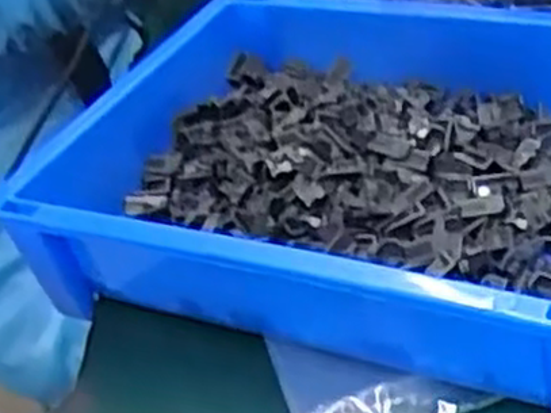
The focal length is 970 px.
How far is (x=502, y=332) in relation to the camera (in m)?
0.327

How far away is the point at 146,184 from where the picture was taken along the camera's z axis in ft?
1.714

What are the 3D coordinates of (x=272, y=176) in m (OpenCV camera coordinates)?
(-0.001, -0.015, 0.477)

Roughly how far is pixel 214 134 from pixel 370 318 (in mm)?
195

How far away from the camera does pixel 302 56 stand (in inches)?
22.00

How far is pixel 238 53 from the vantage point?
57.6 centimetres

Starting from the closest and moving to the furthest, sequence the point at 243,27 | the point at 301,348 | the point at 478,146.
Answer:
the point at 301,348, the point at 478,146, the point at 243,27

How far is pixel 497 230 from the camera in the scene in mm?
418

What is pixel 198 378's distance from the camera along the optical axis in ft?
1.431

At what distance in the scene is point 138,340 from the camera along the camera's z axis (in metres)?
0.468

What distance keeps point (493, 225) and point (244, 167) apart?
0.135 meters

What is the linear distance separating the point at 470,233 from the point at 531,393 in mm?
89

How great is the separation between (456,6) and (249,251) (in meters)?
0.200

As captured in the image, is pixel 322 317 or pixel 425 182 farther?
pixel 425 182

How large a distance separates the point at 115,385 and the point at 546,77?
260 mm

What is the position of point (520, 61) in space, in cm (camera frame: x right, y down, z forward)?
(12.6, -7.5, 48.7)

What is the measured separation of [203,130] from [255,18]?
83 millimetres

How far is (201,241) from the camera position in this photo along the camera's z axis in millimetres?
393

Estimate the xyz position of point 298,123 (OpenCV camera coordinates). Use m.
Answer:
(0.012, -0.042, 0.487)

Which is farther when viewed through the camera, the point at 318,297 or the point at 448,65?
the point at 448,65

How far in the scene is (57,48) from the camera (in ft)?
2.734

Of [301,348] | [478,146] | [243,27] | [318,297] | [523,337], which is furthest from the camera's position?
[243,27]

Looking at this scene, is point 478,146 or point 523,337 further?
point 478,146
